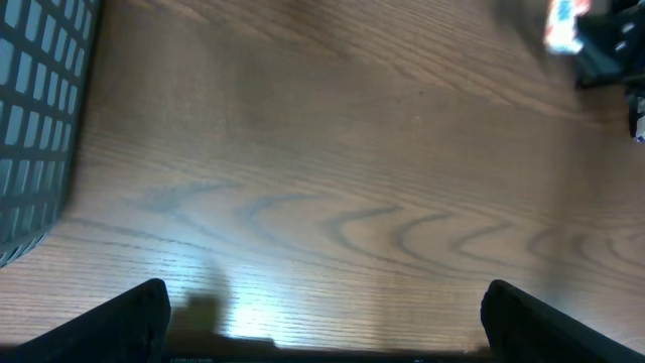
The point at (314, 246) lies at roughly 42.7 centimetres from the camera.
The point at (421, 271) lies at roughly 46.7 centimetres from the camera.
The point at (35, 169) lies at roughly 27.0 centimetres from the camera.
